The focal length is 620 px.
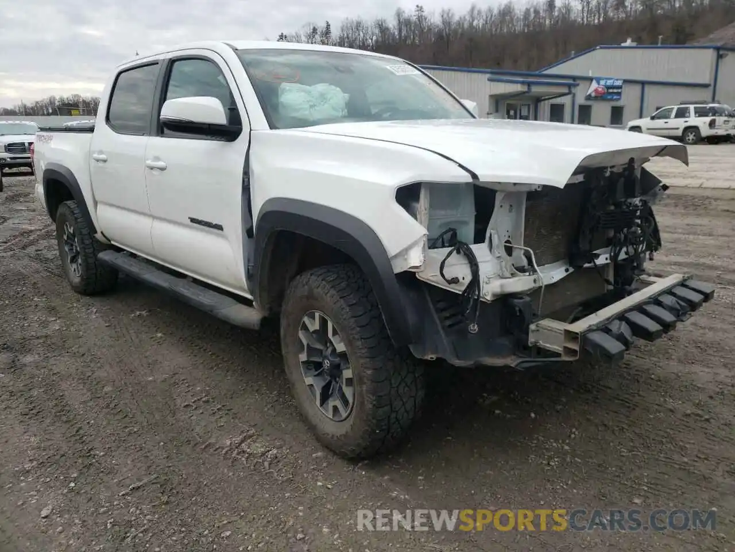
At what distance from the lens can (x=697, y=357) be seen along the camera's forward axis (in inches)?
162

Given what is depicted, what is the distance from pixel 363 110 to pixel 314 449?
77.3 inches

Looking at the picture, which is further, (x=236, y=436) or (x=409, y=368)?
(x=236, y=436)

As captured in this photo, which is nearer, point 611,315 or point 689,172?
point 611,315

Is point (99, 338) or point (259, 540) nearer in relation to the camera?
point (259, 540)

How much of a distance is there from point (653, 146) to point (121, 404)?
3.28 m

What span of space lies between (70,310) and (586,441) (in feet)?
15.0

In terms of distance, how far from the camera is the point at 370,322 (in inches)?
110

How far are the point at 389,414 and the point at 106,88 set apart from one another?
4.05 meters

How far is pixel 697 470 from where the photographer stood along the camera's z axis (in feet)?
9.59

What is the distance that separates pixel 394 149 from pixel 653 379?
7.88 ft

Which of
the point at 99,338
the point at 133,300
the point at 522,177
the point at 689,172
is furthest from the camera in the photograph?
the point at 689,172

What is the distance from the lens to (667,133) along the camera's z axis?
2912 centimetres

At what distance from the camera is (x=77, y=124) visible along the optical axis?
6152 mm

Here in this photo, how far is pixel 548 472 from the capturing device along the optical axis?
9.67 feet

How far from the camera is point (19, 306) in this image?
5.80 m

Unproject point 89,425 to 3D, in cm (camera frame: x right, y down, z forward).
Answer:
(-159, 85, 352)

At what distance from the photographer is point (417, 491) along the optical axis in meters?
2.84

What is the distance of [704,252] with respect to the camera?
678cm

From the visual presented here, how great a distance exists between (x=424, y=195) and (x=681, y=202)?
360 inches

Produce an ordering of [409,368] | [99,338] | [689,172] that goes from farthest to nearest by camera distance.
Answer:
[689,172] > [99,338] > [409,368]

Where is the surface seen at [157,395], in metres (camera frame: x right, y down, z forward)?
(-1.32, 0.75, 3.87)

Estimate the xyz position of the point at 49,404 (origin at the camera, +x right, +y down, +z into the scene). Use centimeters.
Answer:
(-196, 79, 379)
